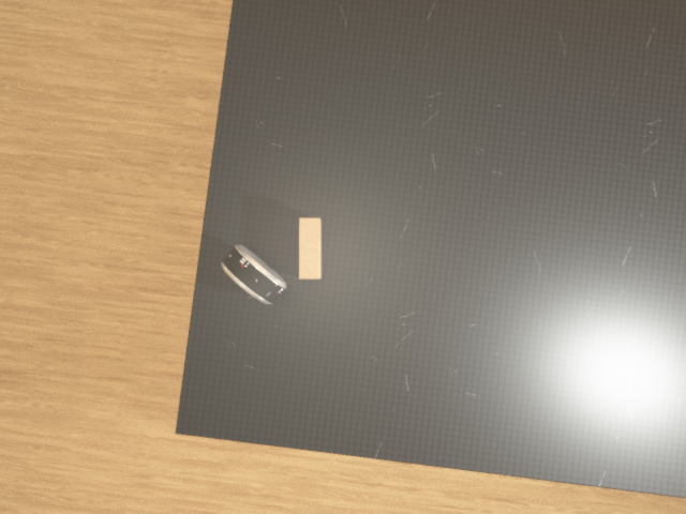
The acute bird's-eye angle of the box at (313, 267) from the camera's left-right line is 90°.
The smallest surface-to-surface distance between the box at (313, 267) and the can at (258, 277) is 0.019m.
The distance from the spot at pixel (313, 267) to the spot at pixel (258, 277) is 0.076m.
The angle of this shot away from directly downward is 2°.
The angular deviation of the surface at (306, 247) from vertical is 90°.
